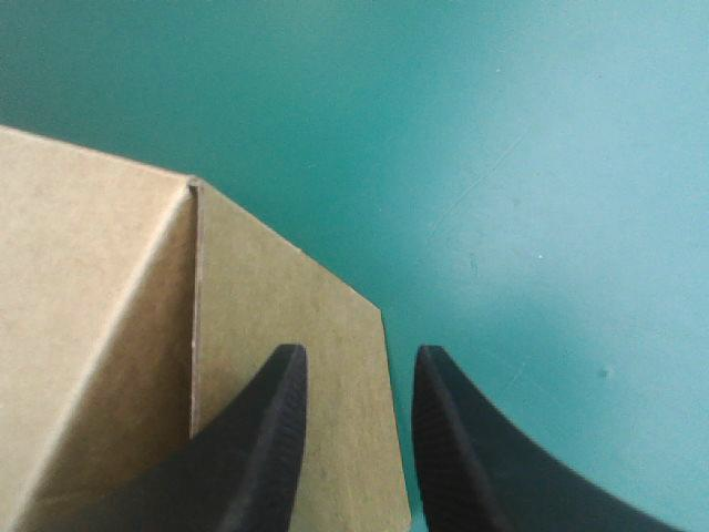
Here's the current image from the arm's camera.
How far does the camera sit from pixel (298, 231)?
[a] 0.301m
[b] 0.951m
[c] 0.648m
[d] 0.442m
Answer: [a] 0.301m
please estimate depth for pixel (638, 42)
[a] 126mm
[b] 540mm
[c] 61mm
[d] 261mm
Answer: [d] 261mm
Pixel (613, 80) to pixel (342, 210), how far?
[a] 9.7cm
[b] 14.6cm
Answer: [b] 14.6cm
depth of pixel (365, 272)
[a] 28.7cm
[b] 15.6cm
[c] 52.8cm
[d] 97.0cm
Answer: [a] 28.7cm
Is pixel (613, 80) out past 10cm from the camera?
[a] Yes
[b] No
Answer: [a] Yes
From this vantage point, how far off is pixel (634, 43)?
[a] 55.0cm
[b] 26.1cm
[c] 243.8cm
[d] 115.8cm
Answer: [b] 26.1cm
